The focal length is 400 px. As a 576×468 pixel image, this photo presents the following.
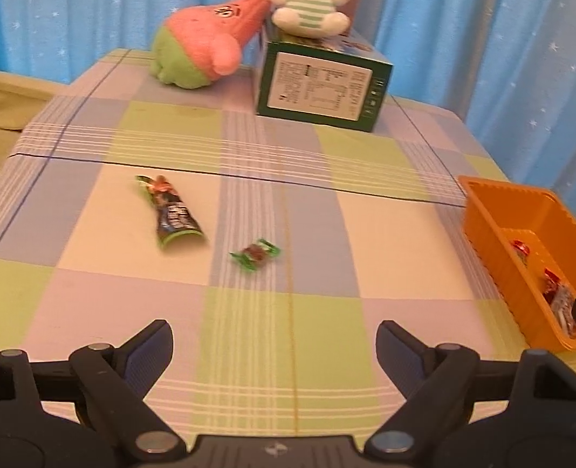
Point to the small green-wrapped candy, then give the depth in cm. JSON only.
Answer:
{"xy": [255, 255], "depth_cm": 38.3}

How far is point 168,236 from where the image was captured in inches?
14.64

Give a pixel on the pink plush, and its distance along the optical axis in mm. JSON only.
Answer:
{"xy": [204, 39], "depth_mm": 589}

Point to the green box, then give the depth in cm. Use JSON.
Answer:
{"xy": [323, 89], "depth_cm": 60.6}

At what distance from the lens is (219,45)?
590 millimetres

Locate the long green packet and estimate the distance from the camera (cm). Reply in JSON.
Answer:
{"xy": [172, 218], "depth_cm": 39.0}

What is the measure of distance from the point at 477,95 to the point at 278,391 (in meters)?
0.901

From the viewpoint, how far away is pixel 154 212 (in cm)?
41.5

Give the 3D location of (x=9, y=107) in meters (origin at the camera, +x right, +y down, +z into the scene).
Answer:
(-0.848, -0.387, 0.977)

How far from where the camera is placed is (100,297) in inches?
12.64

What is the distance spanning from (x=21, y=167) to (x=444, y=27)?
908 mm

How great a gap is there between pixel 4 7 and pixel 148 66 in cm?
80.0

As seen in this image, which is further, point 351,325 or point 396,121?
point 396,121

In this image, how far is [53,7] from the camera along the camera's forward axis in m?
0.927

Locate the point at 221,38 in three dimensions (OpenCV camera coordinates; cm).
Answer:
(-10.6, -31.7, 59.5)

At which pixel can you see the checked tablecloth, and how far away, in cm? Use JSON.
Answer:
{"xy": [286, 319], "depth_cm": 35.3}

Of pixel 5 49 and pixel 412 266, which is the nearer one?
pixel 412 266

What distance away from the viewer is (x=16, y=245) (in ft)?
1.101

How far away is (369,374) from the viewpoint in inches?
12.87

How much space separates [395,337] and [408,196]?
45.2cm

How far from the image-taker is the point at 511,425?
60 mm

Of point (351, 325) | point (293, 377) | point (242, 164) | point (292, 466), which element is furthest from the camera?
point (242, 164)
